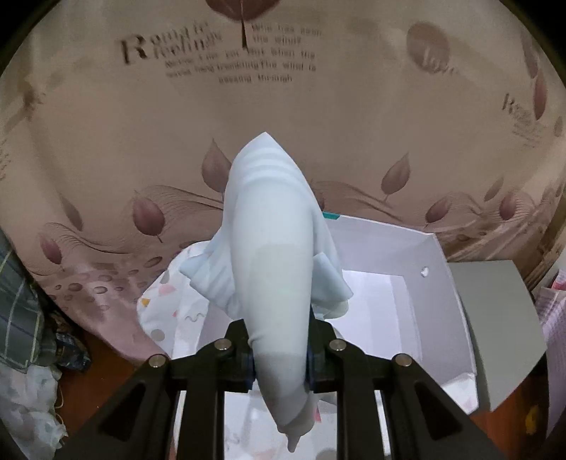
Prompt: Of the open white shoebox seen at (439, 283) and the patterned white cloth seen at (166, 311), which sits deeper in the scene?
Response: the patterned white cloth

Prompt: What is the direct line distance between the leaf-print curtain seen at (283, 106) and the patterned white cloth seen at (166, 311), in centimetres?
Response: around 41.3 cm

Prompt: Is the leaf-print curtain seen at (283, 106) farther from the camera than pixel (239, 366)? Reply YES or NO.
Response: YES

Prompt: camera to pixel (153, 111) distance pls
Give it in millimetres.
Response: around 212 mm

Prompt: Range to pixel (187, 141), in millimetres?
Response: around 260 mm

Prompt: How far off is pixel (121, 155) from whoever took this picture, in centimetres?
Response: around 24.2 cm

